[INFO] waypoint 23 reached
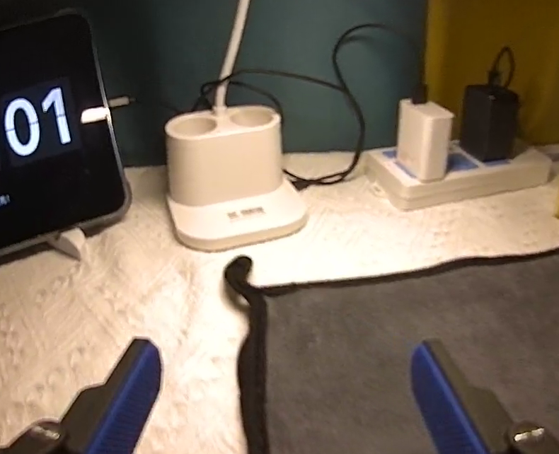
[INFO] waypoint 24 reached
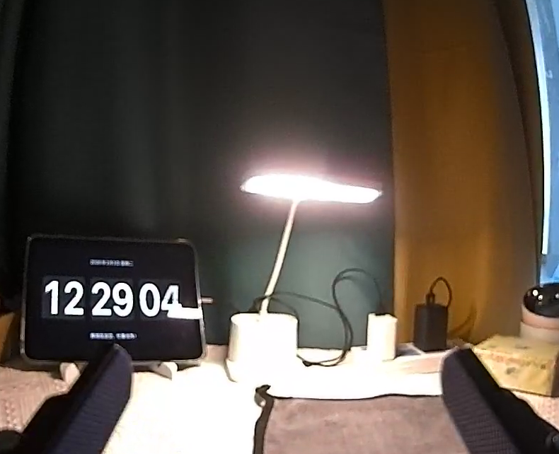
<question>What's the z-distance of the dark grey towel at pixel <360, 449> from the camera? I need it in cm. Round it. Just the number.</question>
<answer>35</answer>
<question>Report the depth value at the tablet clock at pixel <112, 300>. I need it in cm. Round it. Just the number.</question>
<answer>55</answer>
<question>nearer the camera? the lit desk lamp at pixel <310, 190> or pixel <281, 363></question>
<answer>lit desk lamp at pixel <310, 190></answer>
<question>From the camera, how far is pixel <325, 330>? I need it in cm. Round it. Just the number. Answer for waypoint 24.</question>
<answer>64</answer>
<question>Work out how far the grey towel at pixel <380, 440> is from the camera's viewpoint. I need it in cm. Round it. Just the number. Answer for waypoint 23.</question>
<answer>17</answer>
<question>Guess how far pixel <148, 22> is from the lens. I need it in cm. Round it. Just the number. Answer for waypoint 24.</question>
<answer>61</answer>
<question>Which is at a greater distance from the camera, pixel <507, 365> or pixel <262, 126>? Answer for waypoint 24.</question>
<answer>pixel <262, 126></answer>
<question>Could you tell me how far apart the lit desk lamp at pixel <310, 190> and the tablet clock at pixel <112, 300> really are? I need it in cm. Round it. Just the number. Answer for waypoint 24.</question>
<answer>30</answer>
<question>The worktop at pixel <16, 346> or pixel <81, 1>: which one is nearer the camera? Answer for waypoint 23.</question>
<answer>worktop at pixel <16, 346></answer>
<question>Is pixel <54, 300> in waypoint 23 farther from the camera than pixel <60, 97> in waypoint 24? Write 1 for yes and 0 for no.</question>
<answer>0</answer>
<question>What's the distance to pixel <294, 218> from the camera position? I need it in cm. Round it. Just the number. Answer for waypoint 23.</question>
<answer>33</answer>
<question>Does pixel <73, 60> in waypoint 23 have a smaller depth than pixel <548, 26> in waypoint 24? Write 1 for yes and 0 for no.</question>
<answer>1</answer>
